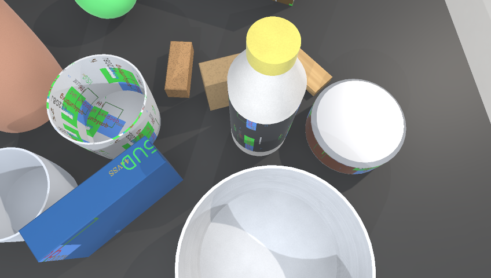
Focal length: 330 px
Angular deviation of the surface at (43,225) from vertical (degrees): 90
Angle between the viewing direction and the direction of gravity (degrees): 17
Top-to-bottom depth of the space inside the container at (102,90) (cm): 6
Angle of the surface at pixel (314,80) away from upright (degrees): 90
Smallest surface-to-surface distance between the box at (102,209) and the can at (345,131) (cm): 12
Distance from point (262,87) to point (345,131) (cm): 12
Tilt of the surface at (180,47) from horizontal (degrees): 0
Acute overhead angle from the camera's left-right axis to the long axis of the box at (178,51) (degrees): 88
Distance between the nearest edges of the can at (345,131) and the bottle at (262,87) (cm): 2
